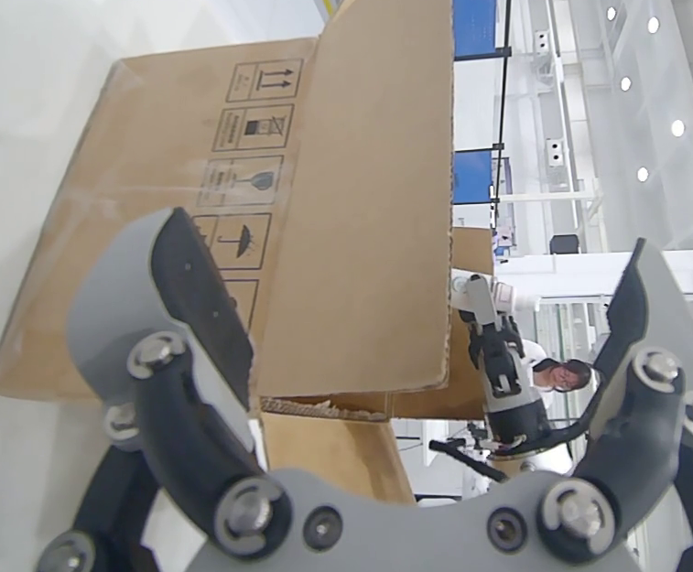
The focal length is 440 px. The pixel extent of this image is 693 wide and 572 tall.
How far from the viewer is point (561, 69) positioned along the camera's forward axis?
232.19 inches

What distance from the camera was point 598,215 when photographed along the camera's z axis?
5.772 metres

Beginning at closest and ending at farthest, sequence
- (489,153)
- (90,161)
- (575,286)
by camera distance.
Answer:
(90,161) < (489,153) < (575,286)

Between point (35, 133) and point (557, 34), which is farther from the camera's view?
point (557, 34)

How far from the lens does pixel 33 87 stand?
10.73 inches

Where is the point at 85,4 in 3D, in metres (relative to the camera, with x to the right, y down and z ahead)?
(-0.184, -0.194, 0.299)

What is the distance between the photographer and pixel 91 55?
1.010 feet

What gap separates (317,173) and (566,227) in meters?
6.638

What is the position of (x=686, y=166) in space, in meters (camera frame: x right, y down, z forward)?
(3.972, -1.363, 4.447)

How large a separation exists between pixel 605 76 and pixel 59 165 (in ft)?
24.647

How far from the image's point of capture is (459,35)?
2.643 metres

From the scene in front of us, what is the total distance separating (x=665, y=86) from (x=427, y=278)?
20.865 ft

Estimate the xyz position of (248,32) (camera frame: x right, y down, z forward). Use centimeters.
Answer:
(-40.2, -100.7, 168.0)

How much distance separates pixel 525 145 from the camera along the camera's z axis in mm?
6040

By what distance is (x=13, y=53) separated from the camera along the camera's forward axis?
0.259 meters

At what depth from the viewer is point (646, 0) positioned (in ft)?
15.293

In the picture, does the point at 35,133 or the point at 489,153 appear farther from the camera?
the point at 489,153

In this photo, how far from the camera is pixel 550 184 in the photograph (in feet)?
19.511

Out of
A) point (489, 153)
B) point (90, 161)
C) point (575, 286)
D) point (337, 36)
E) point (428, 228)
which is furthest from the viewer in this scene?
point (575, 286)

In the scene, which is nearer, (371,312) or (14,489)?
(371,312)

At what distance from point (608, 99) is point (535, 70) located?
3.852 feet

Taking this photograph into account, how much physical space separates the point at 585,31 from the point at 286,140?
7704 mm

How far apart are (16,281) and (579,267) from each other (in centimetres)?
606.0
